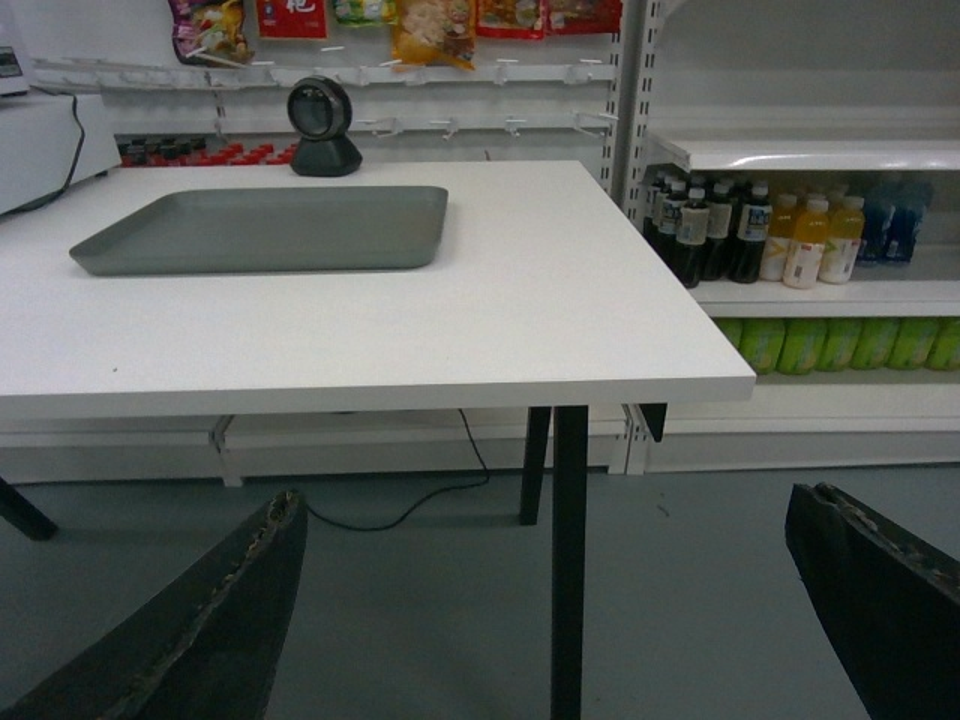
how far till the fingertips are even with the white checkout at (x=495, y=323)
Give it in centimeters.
34.5 centimeters
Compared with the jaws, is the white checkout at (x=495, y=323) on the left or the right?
Left
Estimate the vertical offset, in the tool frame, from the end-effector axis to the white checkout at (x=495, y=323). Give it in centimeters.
Down 13.4 centimeters
